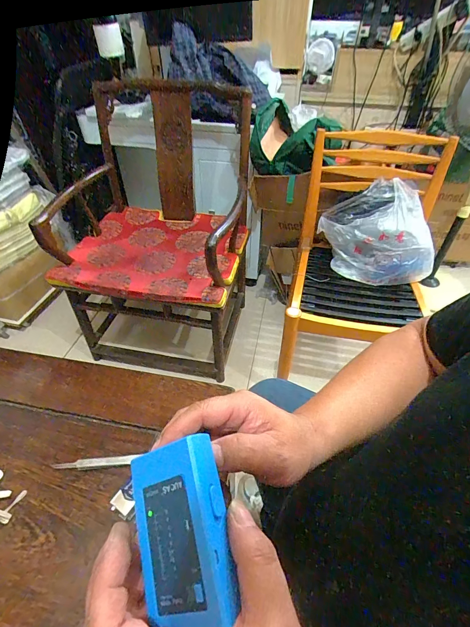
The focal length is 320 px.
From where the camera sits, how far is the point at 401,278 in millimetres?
1020

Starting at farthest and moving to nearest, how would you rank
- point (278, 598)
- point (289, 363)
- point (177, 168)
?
point (289, 363)
point (177, 168)
point (278, 598)

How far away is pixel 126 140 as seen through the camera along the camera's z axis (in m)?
1.264

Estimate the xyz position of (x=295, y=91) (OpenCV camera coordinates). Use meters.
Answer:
(0.338, -1.230, 1.761)

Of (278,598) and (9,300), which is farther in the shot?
(9,300)

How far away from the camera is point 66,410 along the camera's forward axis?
0.404 meters

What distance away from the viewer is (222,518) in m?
0.200

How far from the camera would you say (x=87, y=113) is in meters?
1.179

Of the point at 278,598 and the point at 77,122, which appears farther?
the point at 77,122

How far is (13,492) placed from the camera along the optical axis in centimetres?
33.6

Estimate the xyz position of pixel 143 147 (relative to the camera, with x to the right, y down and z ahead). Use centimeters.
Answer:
(-36.0, -65.5, 125.7)

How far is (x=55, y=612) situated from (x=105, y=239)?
109.9cm

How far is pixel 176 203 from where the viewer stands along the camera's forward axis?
3.997 feet

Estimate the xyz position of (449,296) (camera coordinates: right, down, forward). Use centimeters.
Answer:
(116.5, -9.3, 172.9)

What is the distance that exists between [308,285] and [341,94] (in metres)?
1.163

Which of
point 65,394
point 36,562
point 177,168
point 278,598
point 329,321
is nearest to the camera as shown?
point 278,598

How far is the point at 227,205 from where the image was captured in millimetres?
1398

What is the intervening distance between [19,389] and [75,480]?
0.161 meters

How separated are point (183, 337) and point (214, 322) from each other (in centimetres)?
35.4

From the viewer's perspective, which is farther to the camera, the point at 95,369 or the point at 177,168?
the point at 177,168

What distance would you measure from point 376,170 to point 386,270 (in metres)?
0.333

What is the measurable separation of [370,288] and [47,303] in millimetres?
1352

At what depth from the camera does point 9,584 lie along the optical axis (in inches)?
11.21
